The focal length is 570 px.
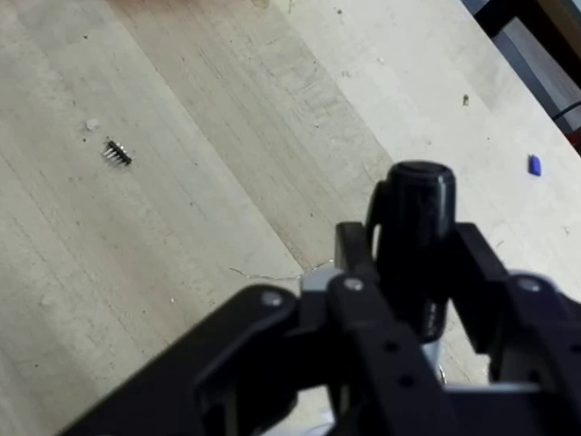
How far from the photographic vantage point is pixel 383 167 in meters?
0.35

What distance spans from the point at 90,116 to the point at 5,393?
138 millimetres

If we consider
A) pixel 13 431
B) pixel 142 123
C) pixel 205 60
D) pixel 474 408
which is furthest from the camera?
pixel 205 60

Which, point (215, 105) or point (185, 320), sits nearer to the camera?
point (185, 320)

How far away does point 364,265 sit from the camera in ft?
0.46

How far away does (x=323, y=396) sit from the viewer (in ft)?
0.99

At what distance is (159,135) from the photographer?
307 millimetres

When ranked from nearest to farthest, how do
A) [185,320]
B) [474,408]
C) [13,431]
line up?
[474,408] → [13,431] → [185,320]

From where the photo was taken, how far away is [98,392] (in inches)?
10.39

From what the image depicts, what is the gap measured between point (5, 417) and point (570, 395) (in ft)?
0.79

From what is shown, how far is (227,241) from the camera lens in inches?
11.93

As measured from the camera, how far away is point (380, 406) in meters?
0.08

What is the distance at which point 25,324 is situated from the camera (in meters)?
0.26

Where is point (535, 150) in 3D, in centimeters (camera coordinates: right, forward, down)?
(17.2, 39.3, -4.7)

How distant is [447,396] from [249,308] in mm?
43

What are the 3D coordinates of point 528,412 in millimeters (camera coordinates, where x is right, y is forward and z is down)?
(38, 91, 31)

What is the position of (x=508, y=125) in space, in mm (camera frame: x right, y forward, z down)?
(152, 391, -65)

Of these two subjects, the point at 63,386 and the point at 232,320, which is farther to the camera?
the point at 63,386

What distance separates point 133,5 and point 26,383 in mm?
207

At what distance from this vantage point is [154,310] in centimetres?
28.1

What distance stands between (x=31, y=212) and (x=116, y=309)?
6.2 centimetres

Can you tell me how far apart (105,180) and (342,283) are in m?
0.20

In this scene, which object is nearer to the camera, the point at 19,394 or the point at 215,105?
the point at 19,394
